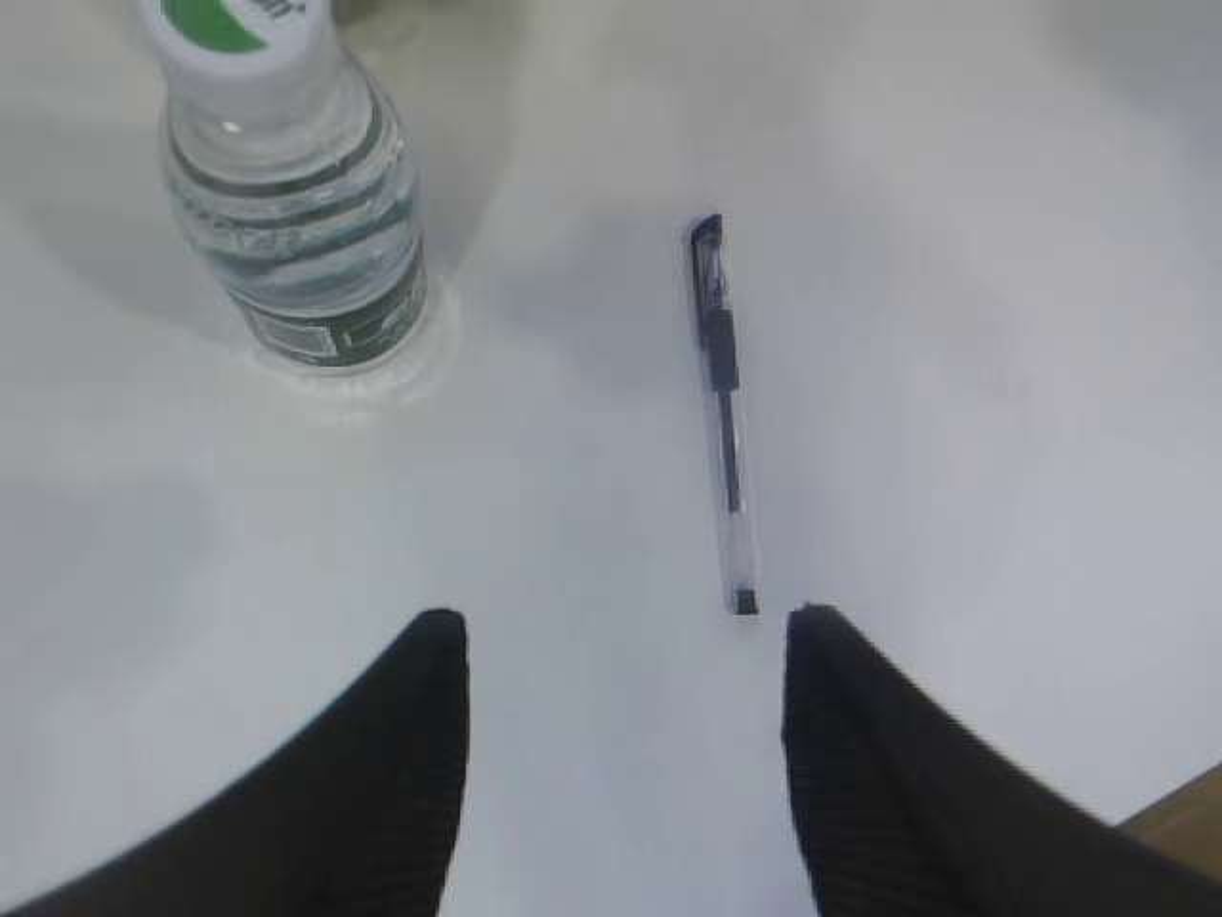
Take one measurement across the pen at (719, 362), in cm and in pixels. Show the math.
Actual size ~ 14.8 cm
Endpoints: (704, 219), (746, 616)
Apparent size = sqrt((746 - 704)**2 + (616 - 219)**2) = 399 px
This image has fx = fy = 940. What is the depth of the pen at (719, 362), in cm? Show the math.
Depth = focal length * actual size / apparent size = 940 * 14.8 / 399 = 34.9 cm
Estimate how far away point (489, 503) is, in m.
0.33
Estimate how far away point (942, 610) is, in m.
0.35
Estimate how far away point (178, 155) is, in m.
0.20
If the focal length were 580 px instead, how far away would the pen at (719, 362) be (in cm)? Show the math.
Depth = focal length * actual size / apparent size = 580 * 14.8 / 399 = 21.5 cm
